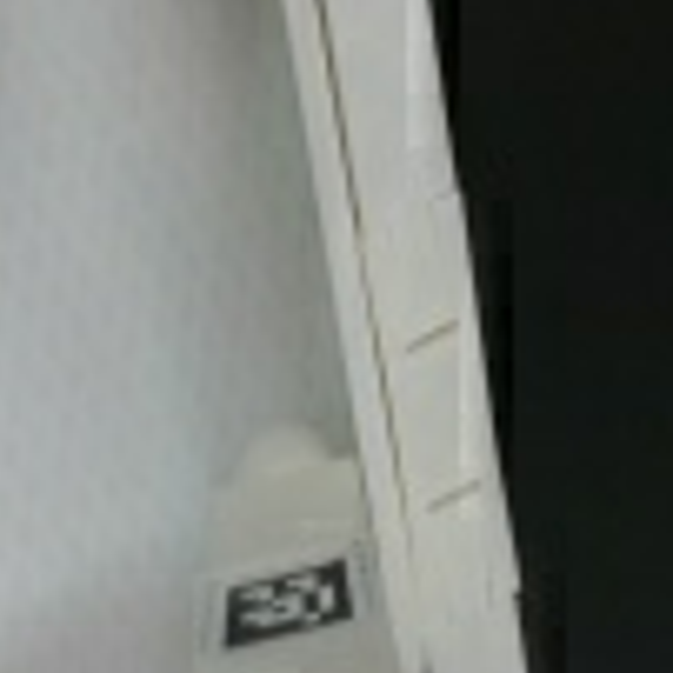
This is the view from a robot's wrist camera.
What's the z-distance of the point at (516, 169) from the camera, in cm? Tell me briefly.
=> Depth: 25 cm.
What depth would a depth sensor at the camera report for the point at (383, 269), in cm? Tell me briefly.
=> Maybe 22 cm.
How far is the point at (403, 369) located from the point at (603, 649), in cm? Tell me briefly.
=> Estimated: 8 cm.
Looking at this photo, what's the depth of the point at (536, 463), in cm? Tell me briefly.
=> 25 cm or so.
